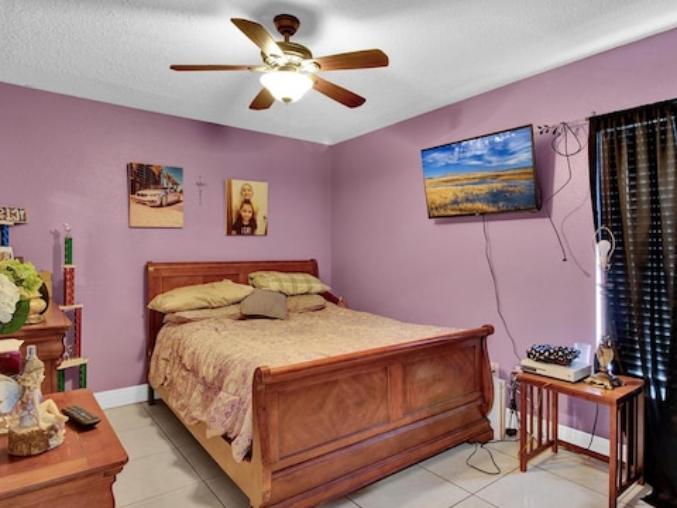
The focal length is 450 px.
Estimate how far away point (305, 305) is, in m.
4.17
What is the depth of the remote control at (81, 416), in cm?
133.9
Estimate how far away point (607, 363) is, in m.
2.51
